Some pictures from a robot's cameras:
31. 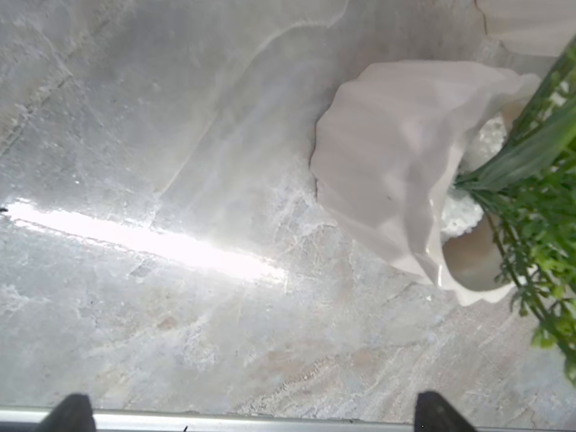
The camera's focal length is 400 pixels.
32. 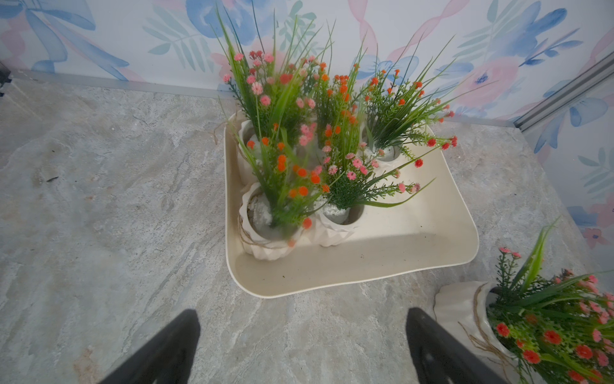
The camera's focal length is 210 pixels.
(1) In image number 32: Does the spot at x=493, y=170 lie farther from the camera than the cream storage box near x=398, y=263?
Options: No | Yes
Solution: Yes
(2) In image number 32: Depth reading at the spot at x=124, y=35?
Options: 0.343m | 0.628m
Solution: 0.343m
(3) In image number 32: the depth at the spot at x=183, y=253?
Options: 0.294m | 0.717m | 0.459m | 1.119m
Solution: 0.294m
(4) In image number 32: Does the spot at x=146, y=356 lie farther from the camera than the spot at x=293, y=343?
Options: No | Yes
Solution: No
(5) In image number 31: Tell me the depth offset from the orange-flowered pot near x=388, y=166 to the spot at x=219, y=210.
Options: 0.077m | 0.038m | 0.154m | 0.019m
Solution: 0.038m
